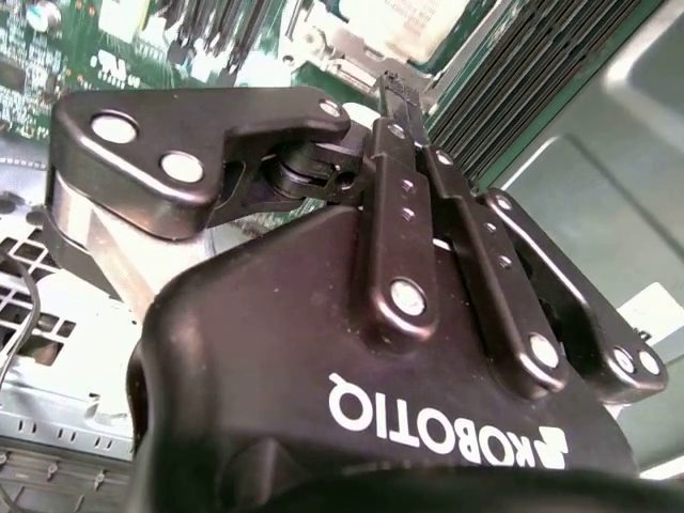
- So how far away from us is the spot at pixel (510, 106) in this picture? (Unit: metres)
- 0.192 metres
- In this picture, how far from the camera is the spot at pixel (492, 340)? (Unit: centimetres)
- 7.3 centimetres
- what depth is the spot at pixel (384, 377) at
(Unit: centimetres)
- 6.0 centimetres
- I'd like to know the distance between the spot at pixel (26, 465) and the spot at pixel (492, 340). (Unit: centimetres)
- 26.9 centimetres
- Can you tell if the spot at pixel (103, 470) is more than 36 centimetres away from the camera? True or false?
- false
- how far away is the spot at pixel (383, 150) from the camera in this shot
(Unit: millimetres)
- 102 millimetres
